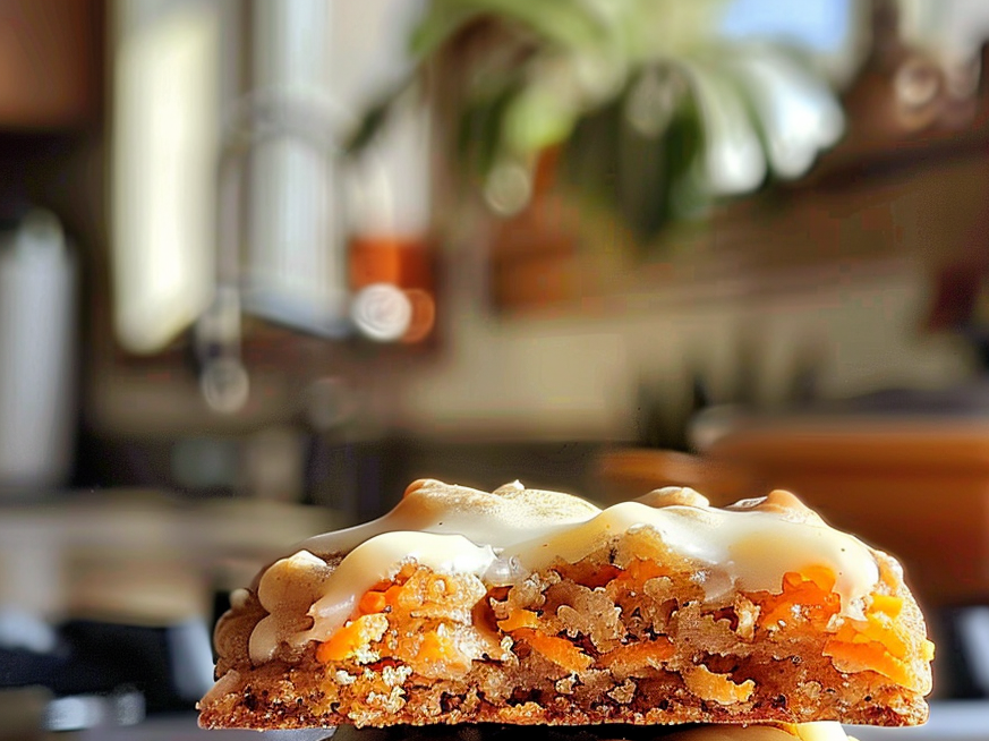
* **distance between the shredded carrot piece at (801, 598) and the cream cheese frosting at (542, 541) (centimeters):** 2.8
* **length estimate for the cream cheese frosting at (542, 541) (centimeters):** 6.3
